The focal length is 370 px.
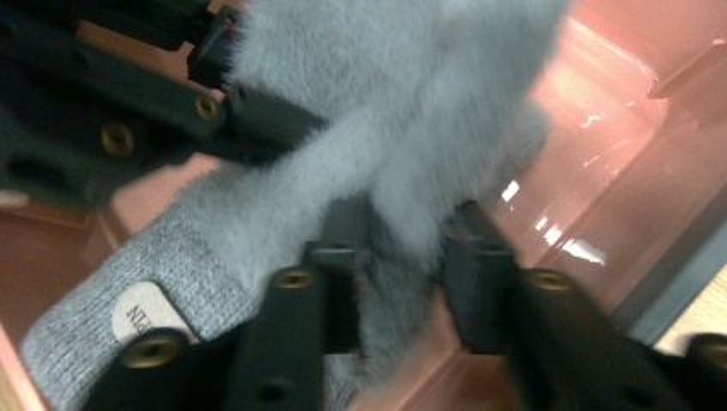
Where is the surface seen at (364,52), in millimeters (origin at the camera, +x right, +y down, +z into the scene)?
(0, -47, 114)

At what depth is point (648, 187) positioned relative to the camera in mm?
152

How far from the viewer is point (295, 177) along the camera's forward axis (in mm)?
93

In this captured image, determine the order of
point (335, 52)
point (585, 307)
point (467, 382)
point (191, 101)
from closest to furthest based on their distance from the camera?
point (585, 307) → point (191, 101) → point (335, 52) → point (467, 382)

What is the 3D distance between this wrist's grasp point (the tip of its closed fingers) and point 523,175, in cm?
7.9

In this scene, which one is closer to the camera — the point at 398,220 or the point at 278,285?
the point at 278,285

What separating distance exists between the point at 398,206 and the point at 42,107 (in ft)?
0.237

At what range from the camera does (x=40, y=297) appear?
14.3 centimetres

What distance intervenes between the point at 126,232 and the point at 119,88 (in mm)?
132

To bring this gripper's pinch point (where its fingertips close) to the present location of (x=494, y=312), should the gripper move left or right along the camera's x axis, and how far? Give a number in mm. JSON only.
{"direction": "right", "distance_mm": 17}

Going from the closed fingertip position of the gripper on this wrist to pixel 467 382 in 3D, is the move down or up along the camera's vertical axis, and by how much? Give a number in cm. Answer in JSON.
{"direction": "down", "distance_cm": 5.9}

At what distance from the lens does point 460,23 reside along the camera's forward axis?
0.319 feet

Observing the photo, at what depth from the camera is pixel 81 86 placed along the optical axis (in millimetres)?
72

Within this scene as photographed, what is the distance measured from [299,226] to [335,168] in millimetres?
17

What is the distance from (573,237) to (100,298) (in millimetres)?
167

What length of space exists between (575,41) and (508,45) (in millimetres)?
107

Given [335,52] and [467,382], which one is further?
[467,382]

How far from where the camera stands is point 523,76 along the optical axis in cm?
9.5

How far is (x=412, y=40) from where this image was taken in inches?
3.90

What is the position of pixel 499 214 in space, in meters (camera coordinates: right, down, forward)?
(0.058, 0.004, 0.157)

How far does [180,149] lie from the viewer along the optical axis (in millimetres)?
87

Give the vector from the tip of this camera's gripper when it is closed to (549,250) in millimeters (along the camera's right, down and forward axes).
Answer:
(67, 12, 39)

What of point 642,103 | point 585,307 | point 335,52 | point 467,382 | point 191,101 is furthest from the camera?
point 642,103

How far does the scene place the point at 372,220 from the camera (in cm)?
9.2

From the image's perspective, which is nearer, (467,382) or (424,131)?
(424,131)

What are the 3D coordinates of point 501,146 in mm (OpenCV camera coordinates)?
(37, -16, 99)

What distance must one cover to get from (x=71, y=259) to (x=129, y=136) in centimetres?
12.9
